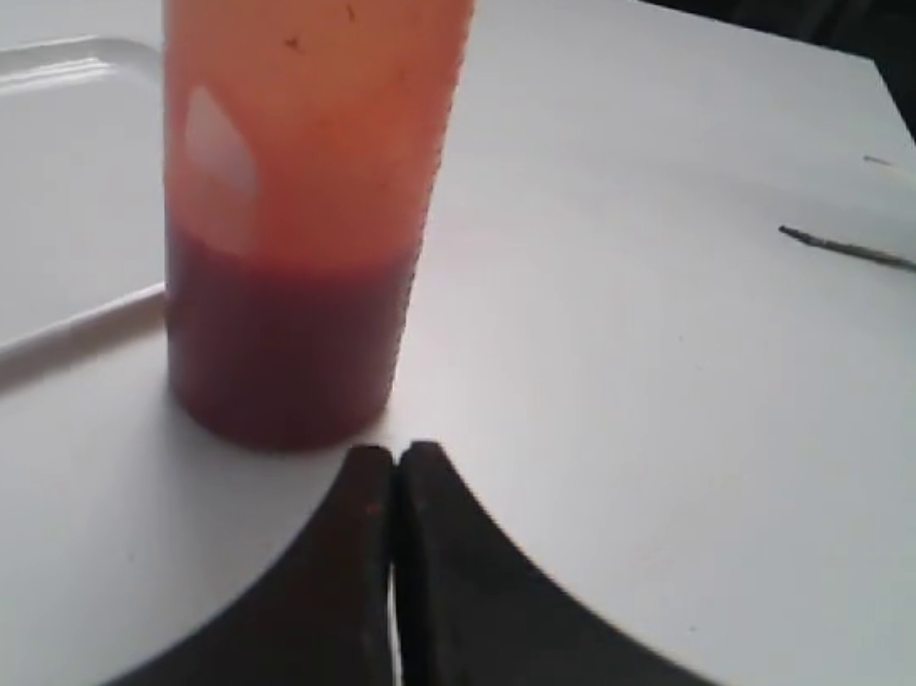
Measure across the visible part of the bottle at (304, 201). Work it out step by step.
Real size ≈ 6.3 cm
Edges: (166, 201), (428, 201)
Apparent size = 428 − 166 = 262 px
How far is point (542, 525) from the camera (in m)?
0.231
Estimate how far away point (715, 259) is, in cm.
36.3
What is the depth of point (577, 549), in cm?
22.6
